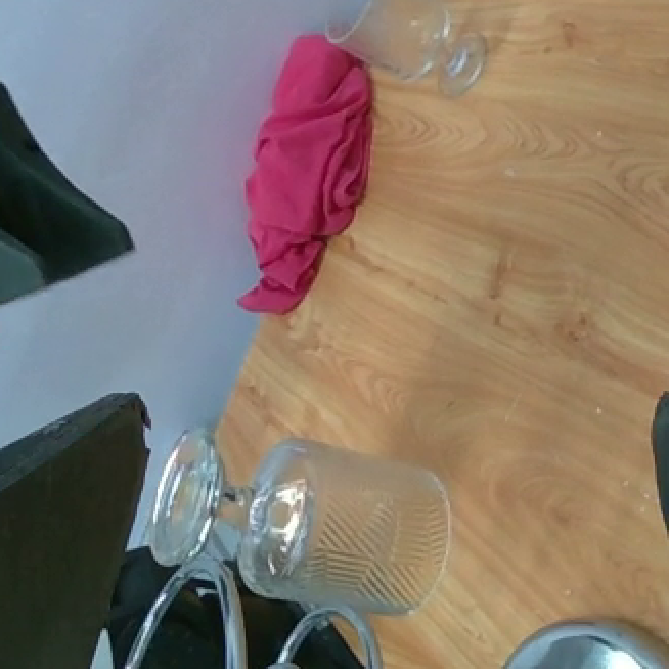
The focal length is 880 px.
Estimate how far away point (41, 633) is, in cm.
10.9
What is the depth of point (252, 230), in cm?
87.2
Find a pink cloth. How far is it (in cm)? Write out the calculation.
Position in the image: (316, 131)
Edge pixels: (273, 312), (339, 50)
Size in pixels = sqrt((339 - 273)**2 + (312 - 50)**2) = 270 px
Physical size ~ 25.5 cm
Distance = focal length * physical size / size in pixels = 880 * 25.5 / 270 = 83.1 cm
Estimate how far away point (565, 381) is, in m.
0.54
